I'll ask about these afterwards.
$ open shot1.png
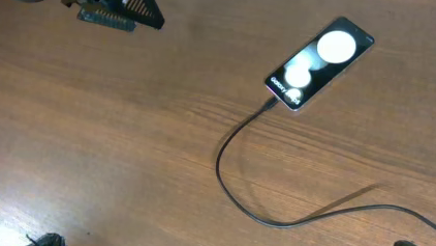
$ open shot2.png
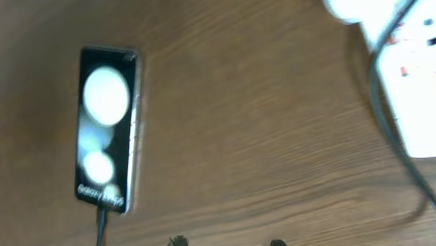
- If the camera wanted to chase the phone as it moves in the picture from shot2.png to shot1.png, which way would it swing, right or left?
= right
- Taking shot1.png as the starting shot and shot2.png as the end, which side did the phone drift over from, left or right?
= right
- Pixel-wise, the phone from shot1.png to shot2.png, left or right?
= left
